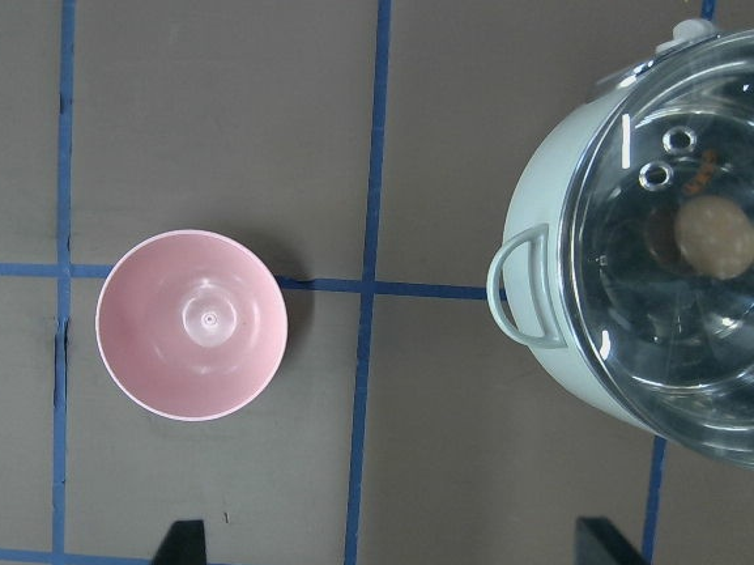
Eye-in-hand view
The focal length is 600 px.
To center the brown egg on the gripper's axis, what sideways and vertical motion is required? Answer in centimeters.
24.5 centimeters to the right / 8.8 centimeters up

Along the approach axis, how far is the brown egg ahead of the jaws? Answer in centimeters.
26.3 centimeters

